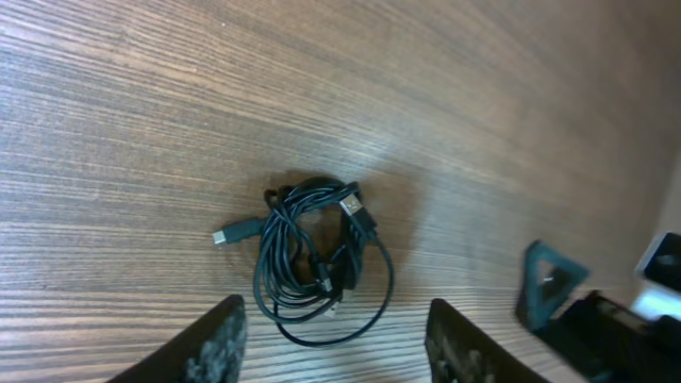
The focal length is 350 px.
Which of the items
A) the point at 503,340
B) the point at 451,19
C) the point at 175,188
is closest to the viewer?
the point at 175,188

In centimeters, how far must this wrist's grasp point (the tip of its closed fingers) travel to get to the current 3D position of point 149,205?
15.9

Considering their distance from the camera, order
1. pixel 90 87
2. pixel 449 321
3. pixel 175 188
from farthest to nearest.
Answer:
pixel 175 188, pixel 90 87, pixel 449 321

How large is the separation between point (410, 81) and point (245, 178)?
0.160m

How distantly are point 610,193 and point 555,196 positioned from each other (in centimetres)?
17.0

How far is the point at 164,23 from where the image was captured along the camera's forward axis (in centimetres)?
19.2

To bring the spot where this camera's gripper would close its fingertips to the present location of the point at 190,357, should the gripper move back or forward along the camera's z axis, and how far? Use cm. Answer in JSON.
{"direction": "back", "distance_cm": 3.3}

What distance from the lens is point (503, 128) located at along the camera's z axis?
0.370 metres

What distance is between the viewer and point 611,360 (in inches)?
8.99

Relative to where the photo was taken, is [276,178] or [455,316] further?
[276,178]

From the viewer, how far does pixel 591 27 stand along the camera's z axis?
429 millimetres

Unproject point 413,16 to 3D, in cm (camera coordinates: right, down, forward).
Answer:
(5.9, -14.4, 28.1)

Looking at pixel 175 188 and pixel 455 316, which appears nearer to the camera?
pixel 455 316

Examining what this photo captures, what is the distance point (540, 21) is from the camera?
1.219 ft

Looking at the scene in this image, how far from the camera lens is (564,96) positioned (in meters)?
0.423

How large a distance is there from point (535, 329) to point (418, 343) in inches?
5.04

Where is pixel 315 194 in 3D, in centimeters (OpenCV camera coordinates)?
(-1.8, 0.1, 24.6)

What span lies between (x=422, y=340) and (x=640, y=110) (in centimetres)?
52.5

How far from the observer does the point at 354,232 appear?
0.269 metres

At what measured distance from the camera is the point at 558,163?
1.454 feet

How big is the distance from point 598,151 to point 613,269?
254 millimetres

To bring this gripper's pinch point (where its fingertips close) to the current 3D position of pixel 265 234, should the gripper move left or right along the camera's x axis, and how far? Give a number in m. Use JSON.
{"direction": "left", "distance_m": 0.049}

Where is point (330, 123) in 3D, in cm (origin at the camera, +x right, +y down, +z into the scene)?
(-0.8, -5.1, 25.8)

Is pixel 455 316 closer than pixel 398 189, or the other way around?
pixel 455 316

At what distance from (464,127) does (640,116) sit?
429 millimetres

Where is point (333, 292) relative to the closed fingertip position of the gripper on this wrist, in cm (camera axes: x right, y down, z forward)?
(-0.5, 4.3, 17.0)

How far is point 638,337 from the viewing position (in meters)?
0.231
